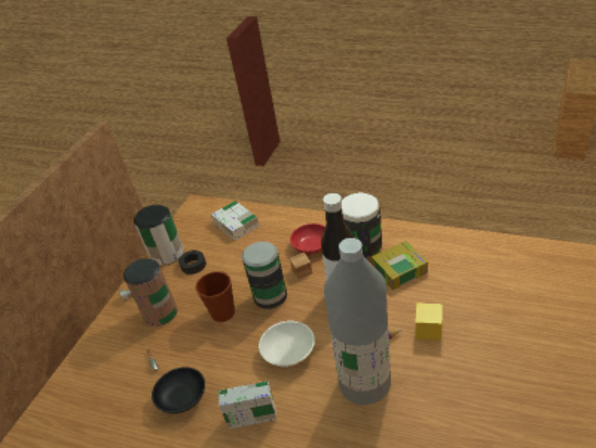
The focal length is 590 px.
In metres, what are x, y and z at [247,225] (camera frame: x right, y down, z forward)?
(-0.109, 0.004, 1.295)

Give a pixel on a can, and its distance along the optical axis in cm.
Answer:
(265, 274), 106.1 cm

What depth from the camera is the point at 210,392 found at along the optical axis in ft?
3.271

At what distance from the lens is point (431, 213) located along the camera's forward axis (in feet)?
8.913

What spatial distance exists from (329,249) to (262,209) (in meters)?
0.380

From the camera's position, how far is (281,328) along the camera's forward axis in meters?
1.062

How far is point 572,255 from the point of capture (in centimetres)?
111.9

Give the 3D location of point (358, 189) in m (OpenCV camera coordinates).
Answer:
(0.304, -0.169, 2.931)

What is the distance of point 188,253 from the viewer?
1254 millimetres

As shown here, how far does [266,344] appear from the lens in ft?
3.422

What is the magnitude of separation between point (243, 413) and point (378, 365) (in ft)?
0.744

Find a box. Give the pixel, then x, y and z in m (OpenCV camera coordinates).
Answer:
(235, 221), at (-0.135, -0.006, 1.301)

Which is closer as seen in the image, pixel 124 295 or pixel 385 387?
pixel 385 387

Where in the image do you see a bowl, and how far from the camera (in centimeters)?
(179, 390), 100.4 centimeters

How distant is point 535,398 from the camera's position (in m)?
0.895

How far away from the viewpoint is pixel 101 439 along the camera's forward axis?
0.957 m

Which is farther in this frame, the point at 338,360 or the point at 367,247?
the point at 367,247

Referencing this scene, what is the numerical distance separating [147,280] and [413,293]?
0.489m

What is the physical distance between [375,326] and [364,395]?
16.0 cm
